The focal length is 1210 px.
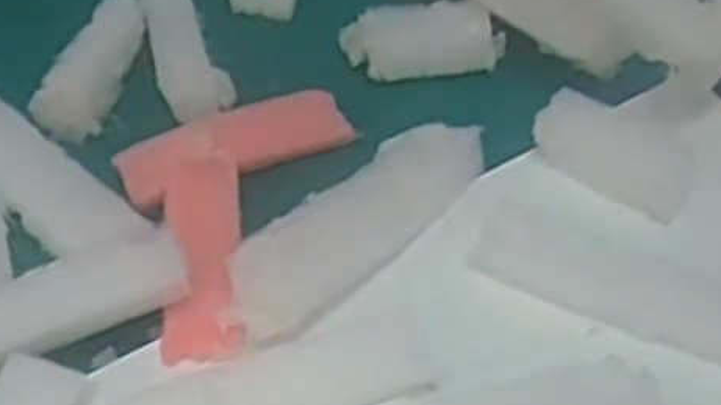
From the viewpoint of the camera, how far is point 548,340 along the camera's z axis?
0.436 metres

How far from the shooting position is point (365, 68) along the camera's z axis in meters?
0.531

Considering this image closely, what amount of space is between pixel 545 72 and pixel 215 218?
0.572 feet

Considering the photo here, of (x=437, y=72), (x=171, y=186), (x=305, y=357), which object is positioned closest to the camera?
(x=305, y=357)

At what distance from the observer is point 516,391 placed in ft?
1.354

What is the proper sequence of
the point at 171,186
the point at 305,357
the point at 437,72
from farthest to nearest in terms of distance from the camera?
the point at 437,72, the point at 171,186, the point at 305,357

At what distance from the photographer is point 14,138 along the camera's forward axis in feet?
1.620

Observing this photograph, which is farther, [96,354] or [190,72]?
[190,72]

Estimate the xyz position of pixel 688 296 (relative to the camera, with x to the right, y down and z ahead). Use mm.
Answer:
(118, 34, 435)

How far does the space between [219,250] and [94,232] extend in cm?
5.4

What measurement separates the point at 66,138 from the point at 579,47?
0.715ft

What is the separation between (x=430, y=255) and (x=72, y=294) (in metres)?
0.129

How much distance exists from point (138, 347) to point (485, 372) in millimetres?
125

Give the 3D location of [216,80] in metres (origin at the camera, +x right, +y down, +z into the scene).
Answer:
(-0.061, -0.051, 0.511)

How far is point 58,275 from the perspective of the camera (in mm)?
436

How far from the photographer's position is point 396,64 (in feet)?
1.738

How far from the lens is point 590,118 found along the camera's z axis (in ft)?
1.589

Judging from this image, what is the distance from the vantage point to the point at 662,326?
16.95 inches

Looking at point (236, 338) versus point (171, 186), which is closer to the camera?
point (236, 338)

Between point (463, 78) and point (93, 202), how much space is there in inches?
6.85

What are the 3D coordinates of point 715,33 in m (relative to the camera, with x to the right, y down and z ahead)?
(0.140, -0.067, 0.477)

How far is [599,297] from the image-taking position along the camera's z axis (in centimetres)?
43.8

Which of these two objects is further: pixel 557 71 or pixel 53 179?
pixel 557 71
